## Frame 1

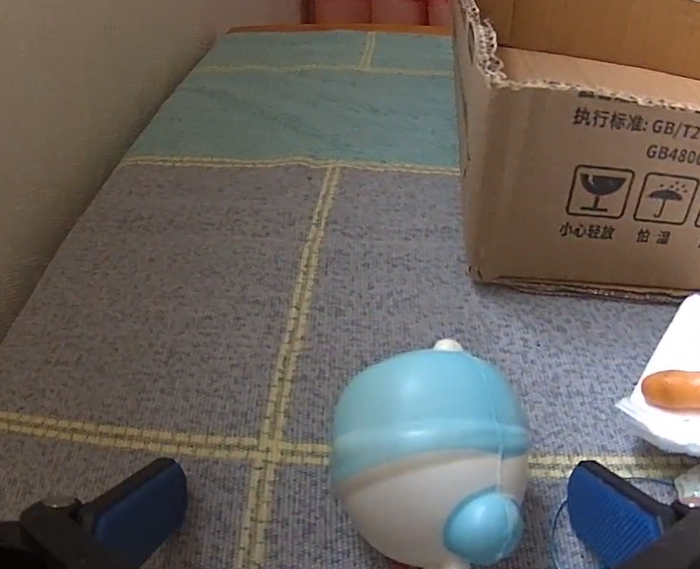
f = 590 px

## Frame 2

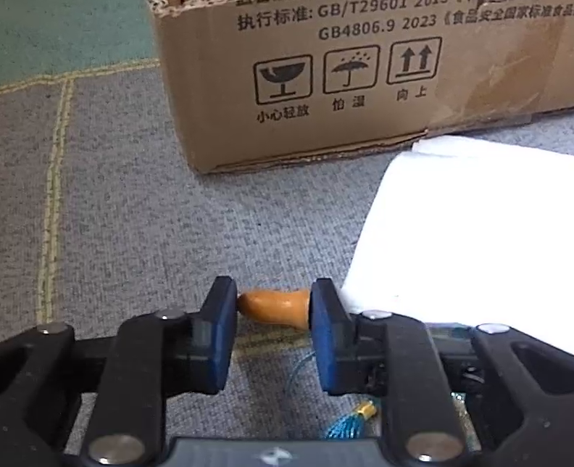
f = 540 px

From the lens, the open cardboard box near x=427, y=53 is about 7 in away.
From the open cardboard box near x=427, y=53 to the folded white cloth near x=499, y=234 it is 3 in.
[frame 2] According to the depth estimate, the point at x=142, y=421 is 3 in from the camera.
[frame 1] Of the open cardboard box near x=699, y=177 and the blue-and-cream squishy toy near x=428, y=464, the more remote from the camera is the open cardboard box.
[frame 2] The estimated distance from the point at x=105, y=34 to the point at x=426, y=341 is 10 in.
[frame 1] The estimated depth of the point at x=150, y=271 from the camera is 8 in.
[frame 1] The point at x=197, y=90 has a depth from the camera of 14 in.
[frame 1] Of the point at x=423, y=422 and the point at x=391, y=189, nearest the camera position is the point at x=423, y=422.
